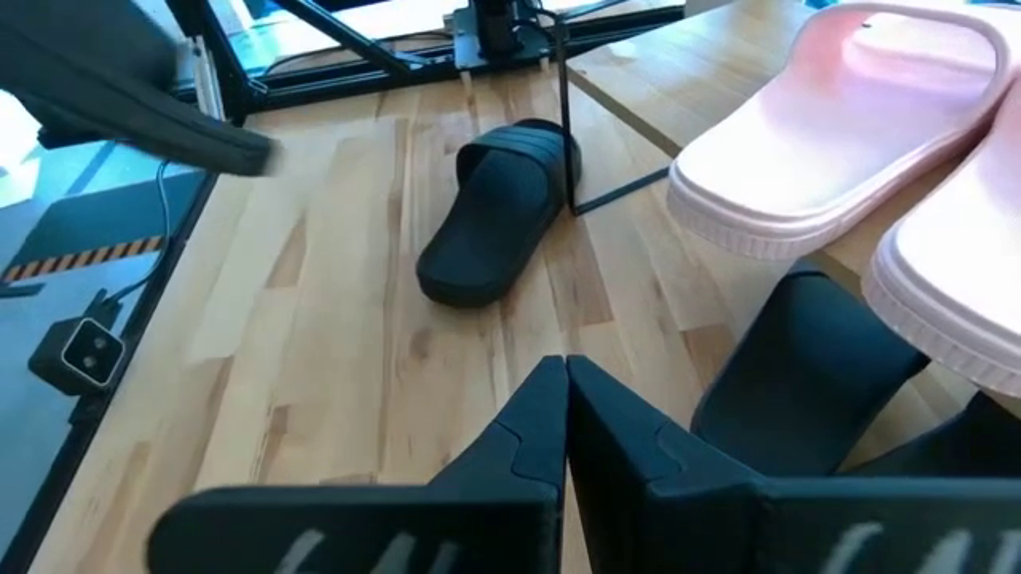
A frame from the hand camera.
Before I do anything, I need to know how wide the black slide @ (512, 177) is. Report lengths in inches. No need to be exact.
Roughly 3 in.
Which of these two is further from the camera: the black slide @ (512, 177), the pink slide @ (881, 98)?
The black slide.
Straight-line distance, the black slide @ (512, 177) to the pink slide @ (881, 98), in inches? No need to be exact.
Roughly 11 in.
